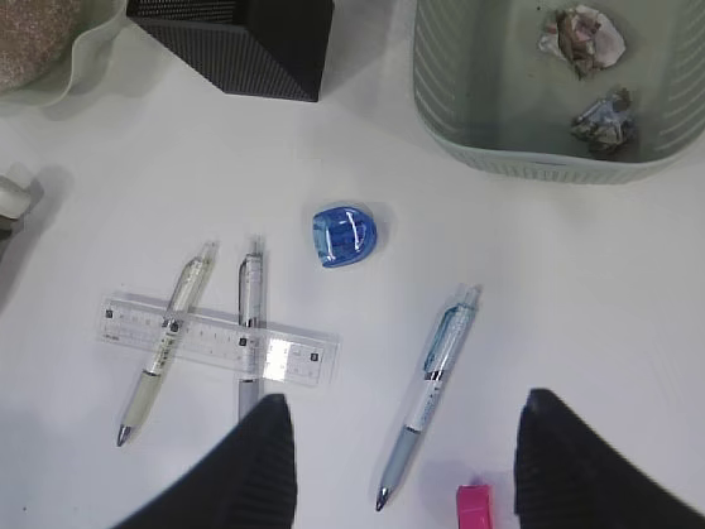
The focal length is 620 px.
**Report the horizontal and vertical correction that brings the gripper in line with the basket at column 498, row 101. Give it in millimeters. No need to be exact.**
69 mm to the right and 12 mm up

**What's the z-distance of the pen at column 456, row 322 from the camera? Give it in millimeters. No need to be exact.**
roughly 387 mm

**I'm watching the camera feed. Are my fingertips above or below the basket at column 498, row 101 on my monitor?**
below

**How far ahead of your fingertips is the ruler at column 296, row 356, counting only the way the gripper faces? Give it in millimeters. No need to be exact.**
roughly 256 mm

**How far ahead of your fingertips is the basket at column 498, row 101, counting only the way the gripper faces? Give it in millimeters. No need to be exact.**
roughly 309 mm

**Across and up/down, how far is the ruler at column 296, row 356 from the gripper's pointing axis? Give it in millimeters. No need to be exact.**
65 mm to the left and 144 mm down

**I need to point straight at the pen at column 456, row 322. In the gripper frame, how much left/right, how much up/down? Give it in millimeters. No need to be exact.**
39 mm to the right and 112 mm down

